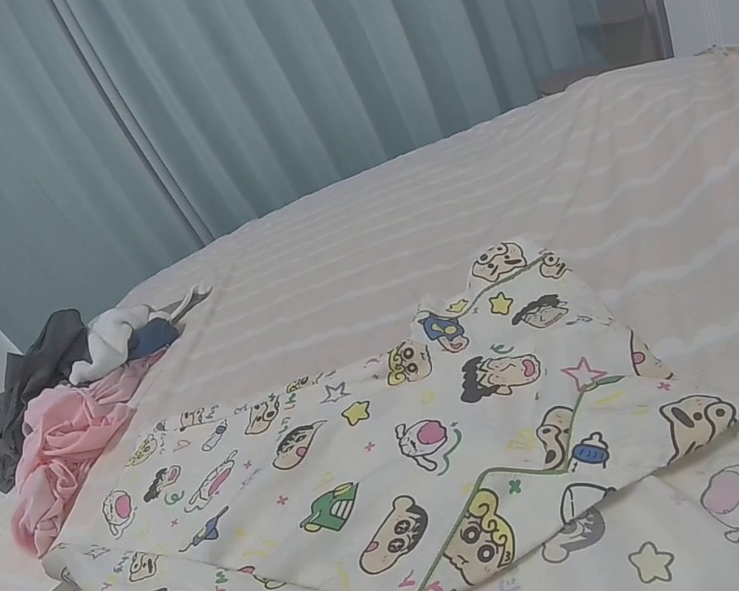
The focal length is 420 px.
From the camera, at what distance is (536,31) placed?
132.3 cm

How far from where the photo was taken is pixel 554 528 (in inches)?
6.73

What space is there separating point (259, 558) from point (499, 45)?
1.593m

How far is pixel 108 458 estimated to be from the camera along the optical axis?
0.515 metres

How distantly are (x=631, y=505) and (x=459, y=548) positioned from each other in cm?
9.3

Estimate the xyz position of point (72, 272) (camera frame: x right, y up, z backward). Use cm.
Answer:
(-143.1, 17.9, -186.8)

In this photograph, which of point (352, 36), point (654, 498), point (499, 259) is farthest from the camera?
point (352, 36)

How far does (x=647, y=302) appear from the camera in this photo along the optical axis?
284 millimetres

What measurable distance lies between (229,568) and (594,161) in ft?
1.939

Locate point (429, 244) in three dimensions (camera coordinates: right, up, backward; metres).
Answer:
(0.080, 0.070, -0.577)

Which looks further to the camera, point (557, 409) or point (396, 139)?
point (396, 139)

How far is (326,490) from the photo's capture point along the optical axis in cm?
27.6

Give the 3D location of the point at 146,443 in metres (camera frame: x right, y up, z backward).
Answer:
(-0.281, -0.169, -0.471)

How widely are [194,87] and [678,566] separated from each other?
69.98 inches

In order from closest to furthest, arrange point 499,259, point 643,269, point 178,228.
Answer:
point 643,269
point 499,259
point 178,228

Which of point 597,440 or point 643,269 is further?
point 643,269

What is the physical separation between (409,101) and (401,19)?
27.1 centimetres

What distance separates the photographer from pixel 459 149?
3.239 feet

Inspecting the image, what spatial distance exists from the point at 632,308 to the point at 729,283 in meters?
0.076

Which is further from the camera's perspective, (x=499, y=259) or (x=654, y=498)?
(x=499, y=259)

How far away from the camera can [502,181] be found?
661 millimetres

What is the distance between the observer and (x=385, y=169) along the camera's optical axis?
1.160 meters

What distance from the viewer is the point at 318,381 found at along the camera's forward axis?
1.275 feet
